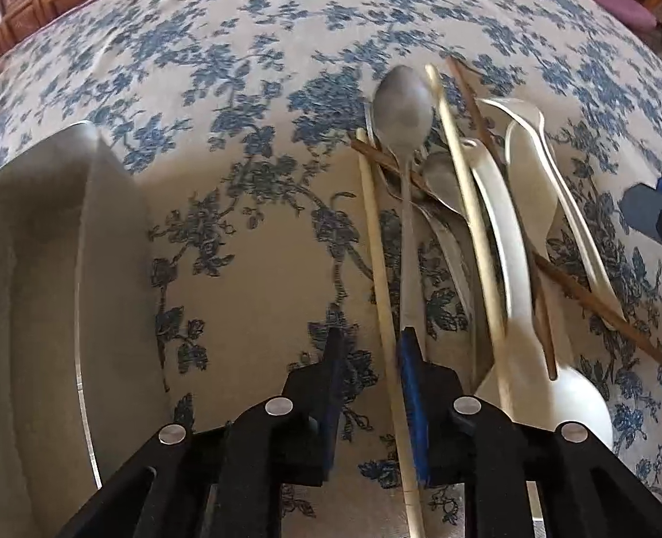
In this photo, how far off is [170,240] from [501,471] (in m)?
0.158

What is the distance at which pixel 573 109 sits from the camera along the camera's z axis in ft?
0.595

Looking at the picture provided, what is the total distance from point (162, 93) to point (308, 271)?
17.5cm

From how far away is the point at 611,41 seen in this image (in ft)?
0.761

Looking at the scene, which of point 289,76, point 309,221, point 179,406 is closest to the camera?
point 179,406

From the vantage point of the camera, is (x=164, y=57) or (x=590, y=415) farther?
(x=164, y=57)

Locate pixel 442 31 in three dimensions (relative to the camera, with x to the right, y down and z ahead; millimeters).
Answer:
(83, -186, 220)

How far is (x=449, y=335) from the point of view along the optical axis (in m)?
0.132

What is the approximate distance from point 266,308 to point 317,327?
0.022 m

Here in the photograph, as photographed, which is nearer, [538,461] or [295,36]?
[538,461]

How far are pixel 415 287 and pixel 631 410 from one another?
0.122 metres

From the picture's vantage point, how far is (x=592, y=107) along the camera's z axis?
182 mm

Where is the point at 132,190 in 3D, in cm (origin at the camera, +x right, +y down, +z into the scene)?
(-9.6, -3.6, 14.6)

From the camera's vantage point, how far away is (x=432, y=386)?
87 millimetres

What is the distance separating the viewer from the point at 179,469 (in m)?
0.062

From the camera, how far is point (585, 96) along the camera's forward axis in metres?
0.186

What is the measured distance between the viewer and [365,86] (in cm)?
19.1

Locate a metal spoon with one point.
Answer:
(404, 112)

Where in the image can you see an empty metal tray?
(28,274)
